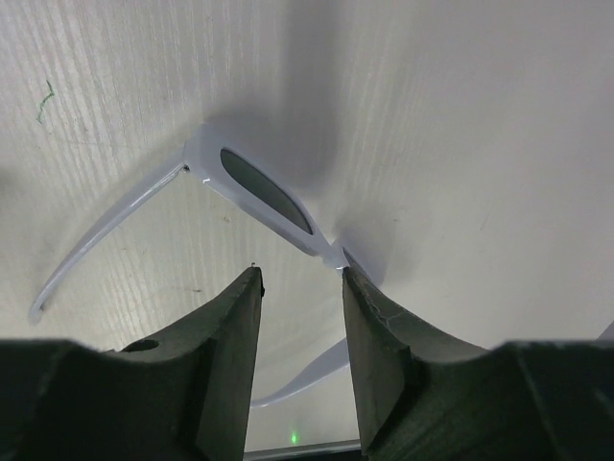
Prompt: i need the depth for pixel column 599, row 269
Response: 25.2 cm

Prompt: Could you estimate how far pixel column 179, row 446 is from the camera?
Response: 6.2 cm

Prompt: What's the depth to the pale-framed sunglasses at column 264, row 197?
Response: 14.4 cm

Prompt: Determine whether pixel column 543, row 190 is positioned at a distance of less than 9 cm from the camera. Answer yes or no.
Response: no

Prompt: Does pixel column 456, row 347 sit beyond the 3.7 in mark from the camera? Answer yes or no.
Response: no

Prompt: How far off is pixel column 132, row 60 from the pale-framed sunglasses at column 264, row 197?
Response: 6.8 cm

